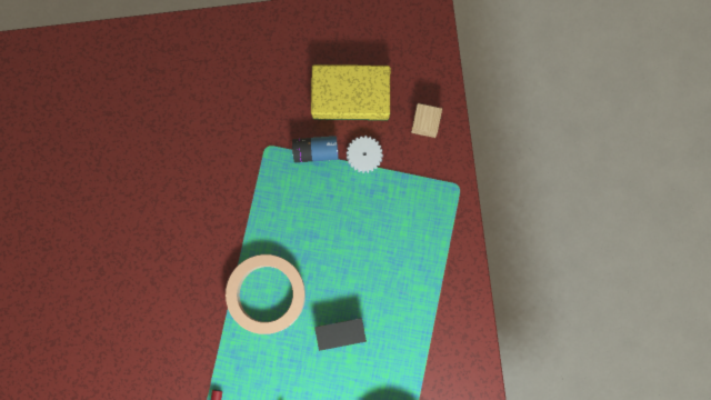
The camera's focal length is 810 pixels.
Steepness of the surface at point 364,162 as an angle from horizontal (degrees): 1°
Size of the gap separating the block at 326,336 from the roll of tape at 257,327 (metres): 0.028 metres
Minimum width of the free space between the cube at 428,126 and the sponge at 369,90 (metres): 0.035 metres
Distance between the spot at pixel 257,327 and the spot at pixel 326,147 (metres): 0.259 metres
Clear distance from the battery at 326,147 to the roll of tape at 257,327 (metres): 0.131 metres
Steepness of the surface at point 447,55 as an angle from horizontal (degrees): 0°
